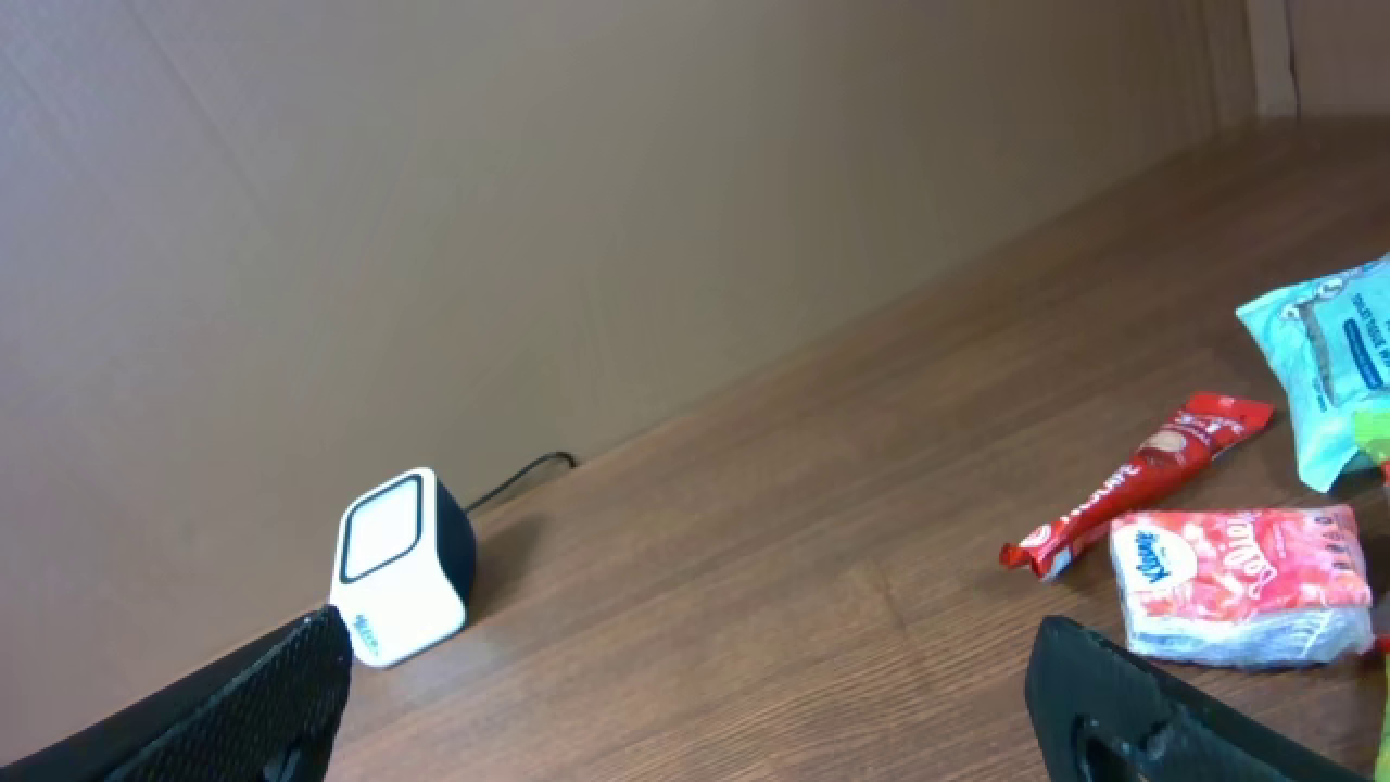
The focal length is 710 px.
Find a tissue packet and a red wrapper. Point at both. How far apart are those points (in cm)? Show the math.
Tissue packet: at (1243, 578), depth: about 23.9 cm
Red wrapper: at (1219, 420), depth: about 33.3 cm
Offset across the image: about 8.1 cm
Depth offset = 33.3 - 23.9 = 9.4 cm
Straight-line distance = sqrt(offset across the image^2 + depth offset^2) = sqrt(8.1^2 + 9.4^2) = 12.4 cm
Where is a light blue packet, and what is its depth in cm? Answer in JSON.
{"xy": [1315, 322], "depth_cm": 32.6}
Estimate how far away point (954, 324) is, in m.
0.55
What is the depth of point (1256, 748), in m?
0.06
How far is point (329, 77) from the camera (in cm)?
51.5
